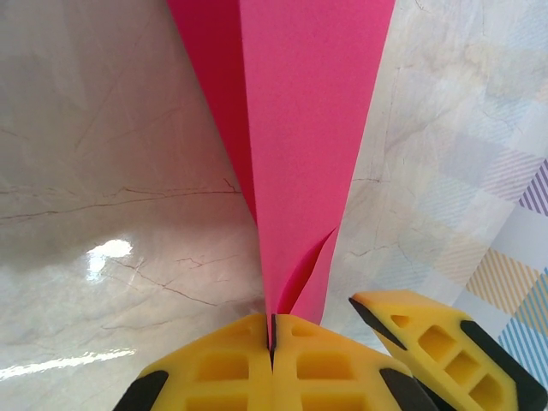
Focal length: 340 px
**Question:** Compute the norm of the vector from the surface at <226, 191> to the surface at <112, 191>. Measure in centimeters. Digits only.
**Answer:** 3.7

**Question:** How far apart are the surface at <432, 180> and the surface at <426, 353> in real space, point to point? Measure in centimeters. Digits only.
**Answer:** 14.4

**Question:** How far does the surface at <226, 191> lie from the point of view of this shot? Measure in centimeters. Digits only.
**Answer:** 11.2

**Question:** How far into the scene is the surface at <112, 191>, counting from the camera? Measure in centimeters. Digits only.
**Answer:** 8.6

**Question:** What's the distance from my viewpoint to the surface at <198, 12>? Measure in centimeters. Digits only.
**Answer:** 7.6

